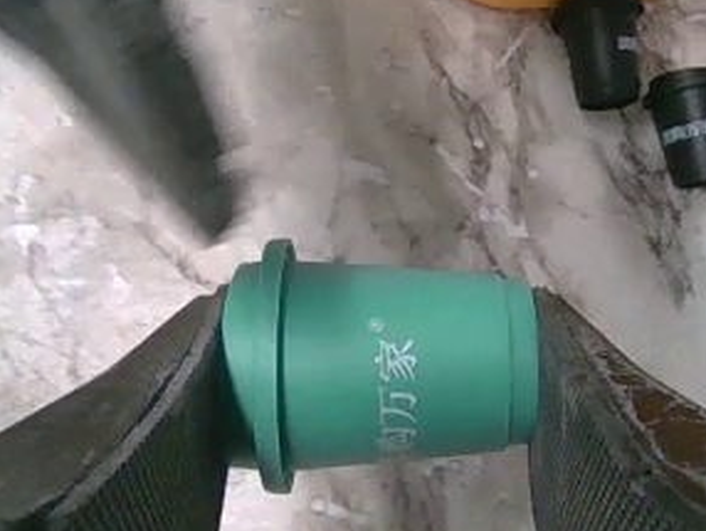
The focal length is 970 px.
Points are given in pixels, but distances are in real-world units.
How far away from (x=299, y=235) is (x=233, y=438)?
0.620ft

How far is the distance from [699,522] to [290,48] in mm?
299

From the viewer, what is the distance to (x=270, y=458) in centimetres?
13.3

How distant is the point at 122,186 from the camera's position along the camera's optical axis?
1.012 feet

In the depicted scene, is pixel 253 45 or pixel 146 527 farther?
pixel 253 45

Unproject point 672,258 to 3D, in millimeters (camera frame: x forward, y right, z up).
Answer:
(371, 124, 3)

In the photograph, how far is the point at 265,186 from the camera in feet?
1.066

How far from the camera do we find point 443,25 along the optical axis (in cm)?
37.4

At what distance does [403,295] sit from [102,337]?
17.5cm

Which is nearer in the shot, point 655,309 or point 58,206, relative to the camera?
point 58,206

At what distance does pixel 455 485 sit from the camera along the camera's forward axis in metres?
0.311

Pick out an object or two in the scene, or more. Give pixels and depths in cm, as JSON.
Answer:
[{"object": "teal capsule", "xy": [386, 366], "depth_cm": 13.2}]

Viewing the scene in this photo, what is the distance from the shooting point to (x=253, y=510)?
0.288 metres

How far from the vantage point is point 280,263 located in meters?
0.137

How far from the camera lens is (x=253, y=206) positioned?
12.64 inches

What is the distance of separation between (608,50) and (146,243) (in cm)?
18.7

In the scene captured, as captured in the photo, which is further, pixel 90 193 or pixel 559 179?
pixel 559 179

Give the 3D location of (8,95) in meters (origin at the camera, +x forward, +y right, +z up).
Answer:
(0.307, -0.108, 0.054)
